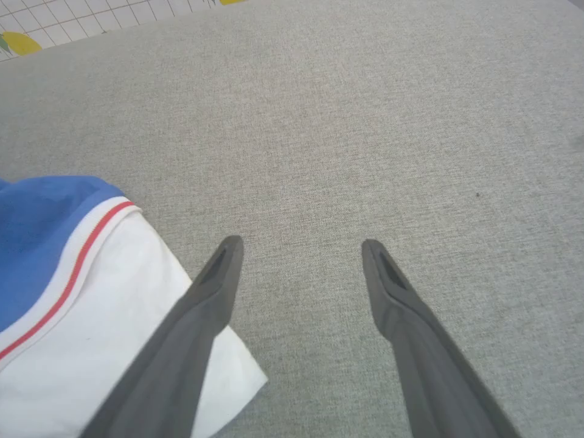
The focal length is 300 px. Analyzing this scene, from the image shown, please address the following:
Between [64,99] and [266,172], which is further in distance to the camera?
[64,99]

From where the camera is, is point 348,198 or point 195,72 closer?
point 348,198

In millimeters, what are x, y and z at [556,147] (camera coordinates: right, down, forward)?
(162, -44, 179)

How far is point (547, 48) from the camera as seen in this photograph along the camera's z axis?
0.23 meters

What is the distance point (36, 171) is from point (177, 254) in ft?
0.46

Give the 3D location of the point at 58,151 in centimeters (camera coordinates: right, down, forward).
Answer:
(-17.4, -5.1, 21.7)

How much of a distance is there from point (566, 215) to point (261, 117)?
7.50 inches

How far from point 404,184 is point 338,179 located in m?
0.04

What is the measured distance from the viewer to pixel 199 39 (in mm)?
280

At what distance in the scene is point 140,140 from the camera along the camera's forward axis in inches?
8.36

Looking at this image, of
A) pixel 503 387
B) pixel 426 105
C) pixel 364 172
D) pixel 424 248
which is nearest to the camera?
pixel 503 387

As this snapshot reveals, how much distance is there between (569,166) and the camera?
17.2 cm

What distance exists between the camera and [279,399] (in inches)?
5.19

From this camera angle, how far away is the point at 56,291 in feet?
0.46

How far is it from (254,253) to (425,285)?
8.7cm

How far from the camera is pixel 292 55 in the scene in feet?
0.82

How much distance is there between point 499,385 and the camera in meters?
0.12

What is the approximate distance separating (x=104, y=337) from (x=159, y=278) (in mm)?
35

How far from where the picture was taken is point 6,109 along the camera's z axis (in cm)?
25.3

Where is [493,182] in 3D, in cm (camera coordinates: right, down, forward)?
(11.5, -2.1, 17.0)

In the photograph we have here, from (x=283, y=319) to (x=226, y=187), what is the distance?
0.09 metres

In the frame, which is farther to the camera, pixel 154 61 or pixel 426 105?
pixel 154 61

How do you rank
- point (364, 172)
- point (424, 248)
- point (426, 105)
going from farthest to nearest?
point (426, 105) → point (364, 172) → point (424, 248)
